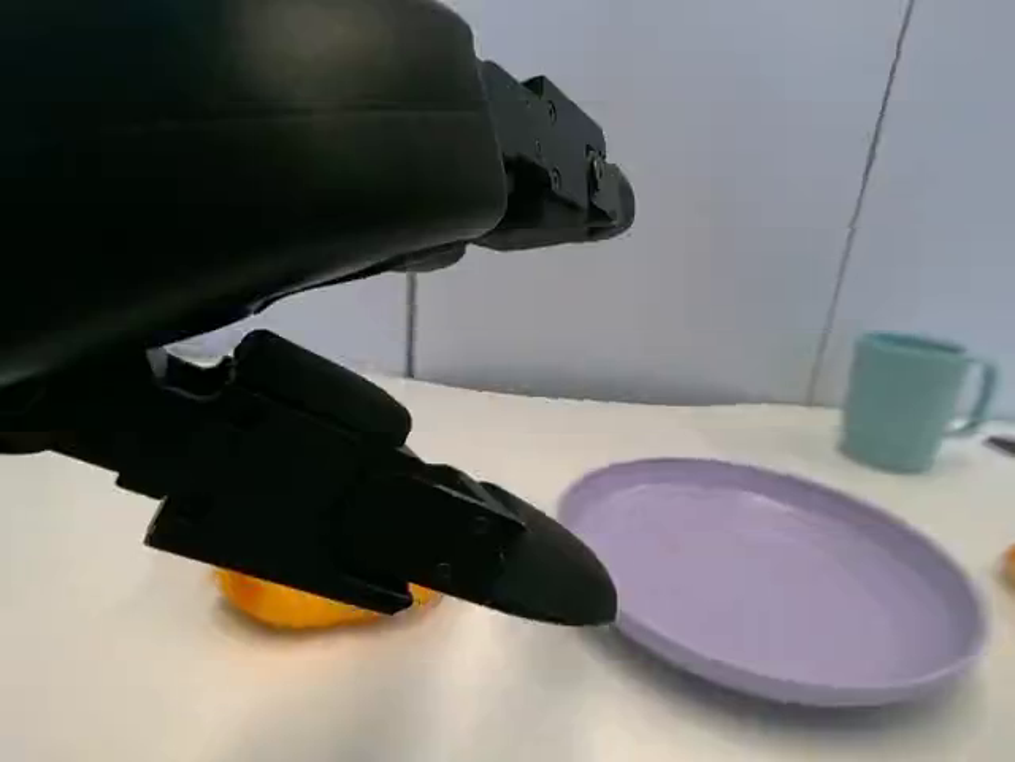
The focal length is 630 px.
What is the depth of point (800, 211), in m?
0.540
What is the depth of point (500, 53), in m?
0.497
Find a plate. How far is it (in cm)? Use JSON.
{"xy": [769, 583], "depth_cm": 32.2}
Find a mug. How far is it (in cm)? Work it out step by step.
Pixel: (907, 377)
Endpoints: (849, 392), (985, 419)
Size in pixels = sqrt((985 - 849)^2 + (419 - 392)^2) = 139 px
Physical size: about 10.0 cm
Depth = focal length * physical size / size in pixels = 630 * 10.0 / 139 = 45.3 cm
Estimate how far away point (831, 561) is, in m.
0.338
